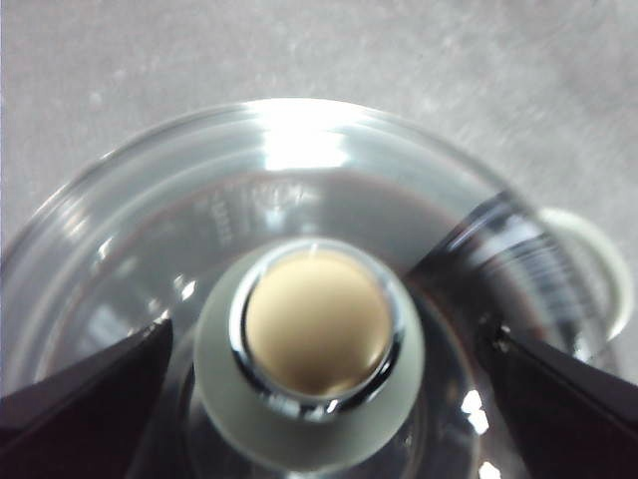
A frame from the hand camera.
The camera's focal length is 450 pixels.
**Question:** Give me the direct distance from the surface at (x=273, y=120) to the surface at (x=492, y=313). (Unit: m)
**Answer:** 0.133

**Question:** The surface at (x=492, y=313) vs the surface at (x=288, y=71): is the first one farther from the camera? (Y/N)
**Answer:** N.

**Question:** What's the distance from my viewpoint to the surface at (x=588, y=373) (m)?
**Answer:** 0.094

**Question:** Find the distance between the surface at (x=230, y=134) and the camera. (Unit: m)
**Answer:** 0.210

